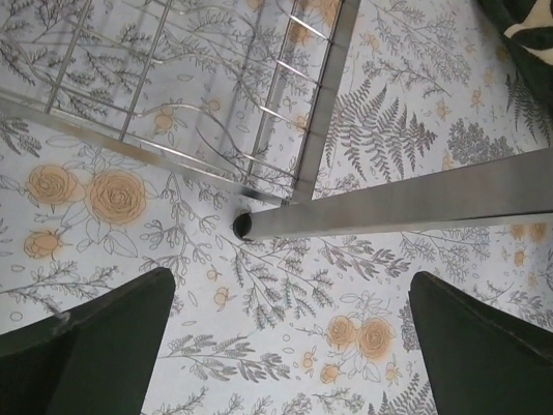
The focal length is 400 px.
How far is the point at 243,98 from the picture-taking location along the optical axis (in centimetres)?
33.5

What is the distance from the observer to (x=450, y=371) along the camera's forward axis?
0.10 m

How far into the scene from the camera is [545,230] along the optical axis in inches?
19.87

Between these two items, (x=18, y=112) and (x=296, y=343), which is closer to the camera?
(x=18, y=112)

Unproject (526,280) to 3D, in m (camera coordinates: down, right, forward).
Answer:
(0.092, 0.314, 0.482)

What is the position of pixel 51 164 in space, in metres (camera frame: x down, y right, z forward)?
(-0.028, -0.148, 0.273)

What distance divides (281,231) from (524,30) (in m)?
0.37

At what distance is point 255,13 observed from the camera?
34.4cm

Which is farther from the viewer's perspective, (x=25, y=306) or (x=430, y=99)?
(x=430, y=99)

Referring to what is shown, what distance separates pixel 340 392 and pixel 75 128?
30.4 cm

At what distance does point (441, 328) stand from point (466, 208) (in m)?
0.04

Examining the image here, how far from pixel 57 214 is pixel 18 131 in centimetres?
5.7

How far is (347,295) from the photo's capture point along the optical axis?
36.6cm

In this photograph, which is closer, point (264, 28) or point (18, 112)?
point (18, 112)

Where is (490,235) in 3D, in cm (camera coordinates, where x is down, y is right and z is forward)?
(3.3, 25.1, 45.6)

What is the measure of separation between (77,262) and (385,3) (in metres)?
0.37

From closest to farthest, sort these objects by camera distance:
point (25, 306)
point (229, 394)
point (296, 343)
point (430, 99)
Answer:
point (25, 306)
point (229, 394)
point (296, 343)
point (430, 99)

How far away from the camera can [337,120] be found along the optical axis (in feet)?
1.22

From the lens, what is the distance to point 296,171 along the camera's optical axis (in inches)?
11.61

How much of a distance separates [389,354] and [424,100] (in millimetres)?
264

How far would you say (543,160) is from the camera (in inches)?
4.18

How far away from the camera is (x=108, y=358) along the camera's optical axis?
10.2cm

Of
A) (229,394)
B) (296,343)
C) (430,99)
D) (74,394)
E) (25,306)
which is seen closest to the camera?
(74,394)
